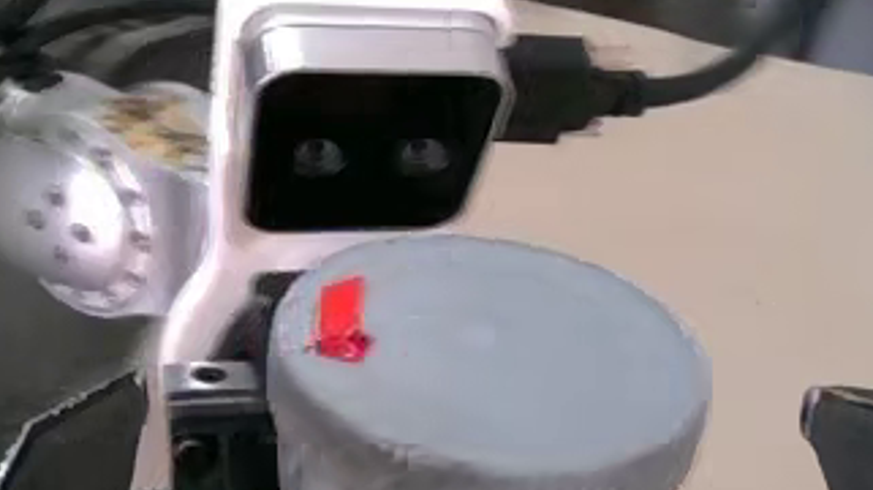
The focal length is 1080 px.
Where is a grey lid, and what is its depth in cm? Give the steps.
Position in the image: (526, 401)
Opposite edges: (271, 359), (702, 418)
Size in pixels = √((702 - 271)² + (418 - 359)²) = 435 px
Real size ≈ 4.4 cm
Depth = focal length · real size / size in pixels = 1080 · 4.4 / 435 = 10.9 cm
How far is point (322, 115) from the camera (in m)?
0.170
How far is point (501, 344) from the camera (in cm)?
11.3
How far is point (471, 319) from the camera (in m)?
0.116
